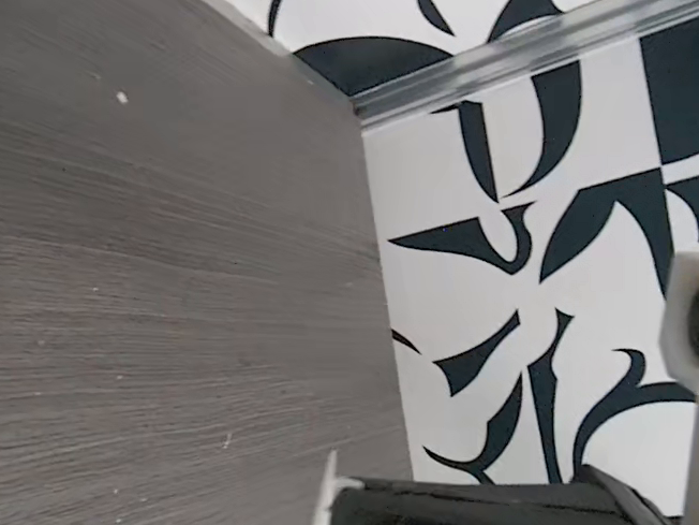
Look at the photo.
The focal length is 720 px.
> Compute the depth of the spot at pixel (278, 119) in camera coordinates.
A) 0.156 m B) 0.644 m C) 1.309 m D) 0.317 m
B
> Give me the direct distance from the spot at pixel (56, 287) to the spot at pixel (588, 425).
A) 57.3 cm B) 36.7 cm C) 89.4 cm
A
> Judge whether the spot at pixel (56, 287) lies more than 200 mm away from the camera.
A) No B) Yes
B
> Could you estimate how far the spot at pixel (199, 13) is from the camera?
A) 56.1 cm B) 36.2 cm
A
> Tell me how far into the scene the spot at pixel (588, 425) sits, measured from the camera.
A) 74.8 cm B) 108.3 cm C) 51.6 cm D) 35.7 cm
A
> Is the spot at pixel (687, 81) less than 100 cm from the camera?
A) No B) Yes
B
